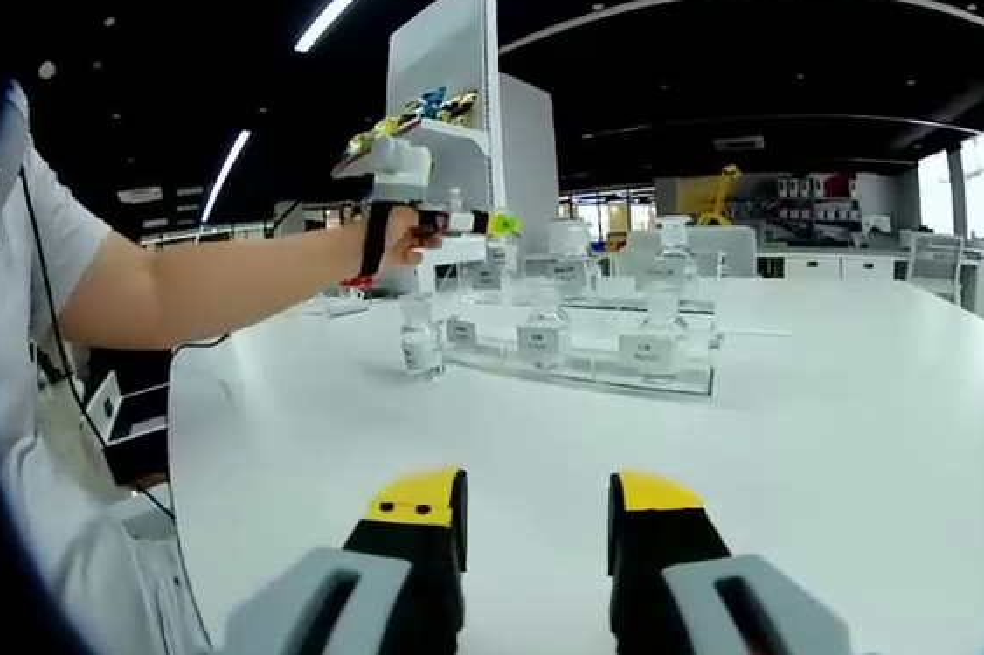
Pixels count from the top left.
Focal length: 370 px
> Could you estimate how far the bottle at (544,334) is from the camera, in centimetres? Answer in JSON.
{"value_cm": 37.1}
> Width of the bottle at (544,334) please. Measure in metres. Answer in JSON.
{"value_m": 0.047}
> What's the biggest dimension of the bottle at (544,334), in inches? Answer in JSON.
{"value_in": 3.6}
